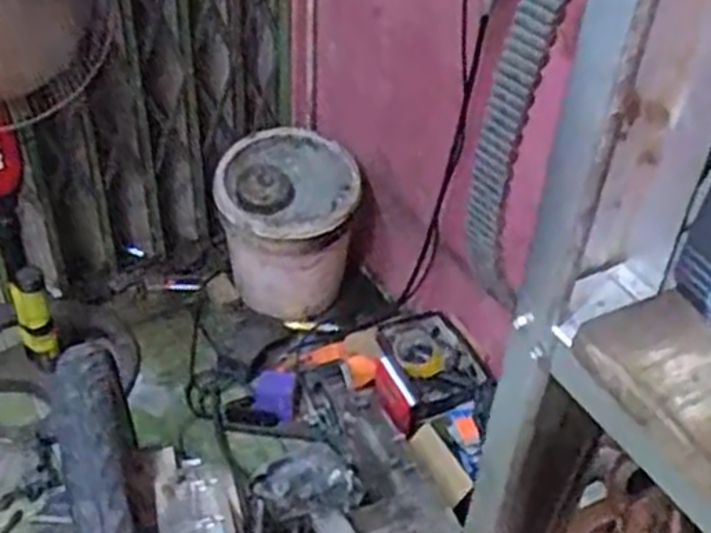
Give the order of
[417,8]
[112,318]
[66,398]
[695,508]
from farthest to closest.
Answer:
[112,318] > [417,8] > [66,398] > [695,508]

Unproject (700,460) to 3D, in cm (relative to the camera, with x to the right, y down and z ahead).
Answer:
(15.6, 8.8, 40.3)

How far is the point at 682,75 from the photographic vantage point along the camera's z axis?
447 mm

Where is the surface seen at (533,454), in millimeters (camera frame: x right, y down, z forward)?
(116, 123, 577)

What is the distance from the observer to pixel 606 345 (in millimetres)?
444

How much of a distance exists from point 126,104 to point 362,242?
1.806 ft

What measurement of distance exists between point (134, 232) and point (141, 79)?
45.9cm

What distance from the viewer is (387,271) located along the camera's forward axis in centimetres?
197.2

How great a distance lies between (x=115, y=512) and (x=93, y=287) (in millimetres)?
913

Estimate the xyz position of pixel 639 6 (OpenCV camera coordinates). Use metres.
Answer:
(0.113, -0.103, 0.366)

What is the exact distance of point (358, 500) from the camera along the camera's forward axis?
1.513 meters

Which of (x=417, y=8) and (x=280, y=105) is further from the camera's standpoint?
(x=280, y=105)

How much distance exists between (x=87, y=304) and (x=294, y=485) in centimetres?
71.5

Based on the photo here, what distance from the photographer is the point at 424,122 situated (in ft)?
6.453

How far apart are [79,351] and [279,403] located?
511 millimetres

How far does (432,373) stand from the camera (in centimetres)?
169.6

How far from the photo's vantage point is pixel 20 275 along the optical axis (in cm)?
168.2

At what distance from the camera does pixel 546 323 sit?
1.582 feet

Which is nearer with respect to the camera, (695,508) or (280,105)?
(695,508)

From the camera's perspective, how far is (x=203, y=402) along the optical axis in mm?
1831

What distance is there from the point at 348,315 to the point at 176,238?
448 mm

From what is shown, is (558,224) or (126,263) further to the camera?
(126,263)

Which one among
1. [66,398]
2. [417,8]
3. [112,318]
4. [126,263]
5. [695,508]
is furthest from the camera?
[126,263]
